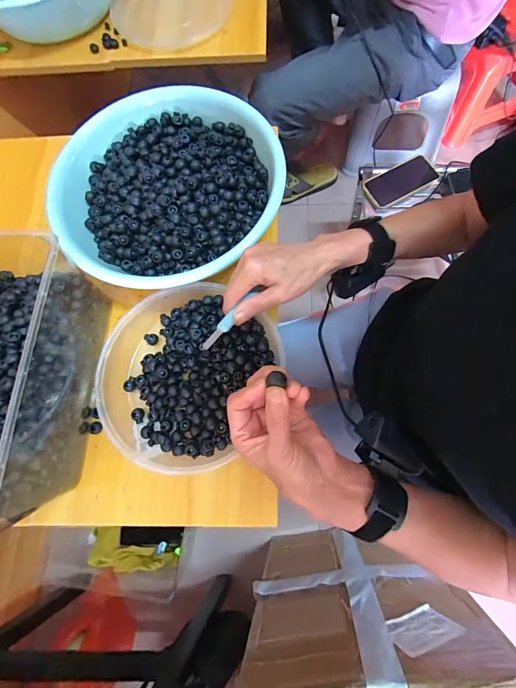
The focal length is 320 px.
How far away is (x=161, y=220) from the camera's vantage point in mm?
424

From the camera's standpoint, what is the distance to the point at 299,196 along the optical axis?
3.342ft

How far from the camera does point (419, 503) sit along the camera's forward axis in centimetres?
29.6

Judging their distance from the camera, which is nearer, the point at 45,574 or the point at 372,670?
the point at 372,670

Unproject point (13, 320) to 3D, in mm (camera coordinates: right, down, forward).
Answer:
(-303, -38, 442)

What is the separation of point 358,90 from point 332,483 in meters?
0.826

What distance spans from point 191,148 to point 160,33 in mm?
342

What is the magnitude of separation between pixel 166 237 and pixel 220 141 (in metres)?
0.167

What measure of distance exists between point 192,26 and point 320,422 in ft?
2.550

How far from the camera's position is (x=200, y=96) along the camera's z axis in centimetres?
43.5

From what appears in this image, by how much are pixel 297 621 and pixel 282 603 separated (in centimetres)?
6.3

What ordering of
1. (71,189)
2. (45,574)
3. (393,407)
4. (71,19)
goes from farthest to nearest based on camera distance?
(45,574)
(71,19)
(71,189)
(393,407)

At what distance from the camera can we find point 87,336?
44.0 centimetres

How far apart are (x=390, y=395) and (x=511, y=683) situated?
1.048ft

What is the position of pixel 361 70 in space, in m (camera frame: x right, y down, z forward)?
(0.237, -0.621, 0.633)

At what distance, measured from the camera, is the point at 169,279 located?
0.382 meters

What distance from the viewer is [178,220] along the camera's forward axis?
0.408m

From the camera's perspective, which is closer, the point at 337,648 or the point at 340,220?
the point at 337,648

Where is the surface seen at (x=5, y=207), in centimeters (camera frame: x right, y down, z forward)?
(-42.5, -24.4, 57.9)

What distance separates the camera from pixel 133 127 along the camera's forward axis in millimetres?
466

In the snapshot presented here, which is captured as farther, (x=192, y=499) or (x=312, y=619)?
(x=312, y=619)

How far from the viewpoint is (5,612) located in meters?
0.833

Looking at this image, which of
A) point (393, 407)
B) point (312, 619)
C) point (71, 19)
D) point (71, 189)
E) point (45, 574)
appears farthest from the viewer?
point (45, 574)
